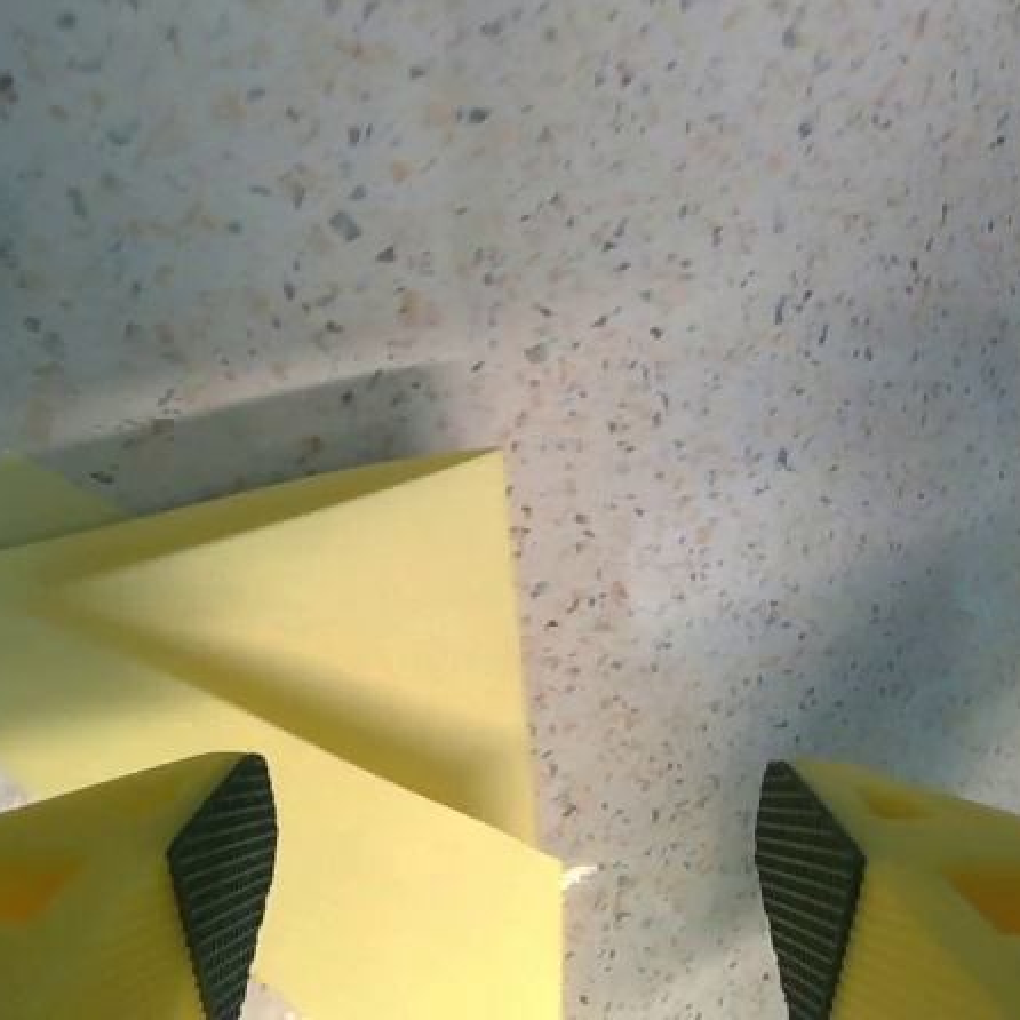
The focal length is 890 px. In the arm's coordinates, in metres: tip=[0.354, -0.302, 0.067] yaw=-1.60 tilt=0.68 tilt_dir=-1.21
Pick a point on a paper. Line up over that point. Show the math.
Paper: pixel (323, 625)
Going straight down, the gripper lands at: (324, 643)
Offset right in the picture ≈ 0.000 m
Offset up in the picture ≈ 0.003 m
Picture right, in the arm's axes = (cos(yaw), sin(yaw)) = (cos(-1.60), sin(-1.60)) = (-0.029, -1.000)
Picture up, in the arm's axes = (-sin(yaw), cos(yaw)) = (1.000, -0.029)
Move = offset right × picture right + offset up × picture up = 0.000 × (-0.029, -1.000) + 0.003 × (1.000, -0.029) = (0.003, 0.000) m
New position = tip + move = (0.354, -0.302) + (0.003, 0.000) = (0.357, -0.302) m
Distance to move = √(0.003² + 0.000²) = 0.003 m
Lined up before the move (within 0.02 m)? 0.003 < 0.02, so yes
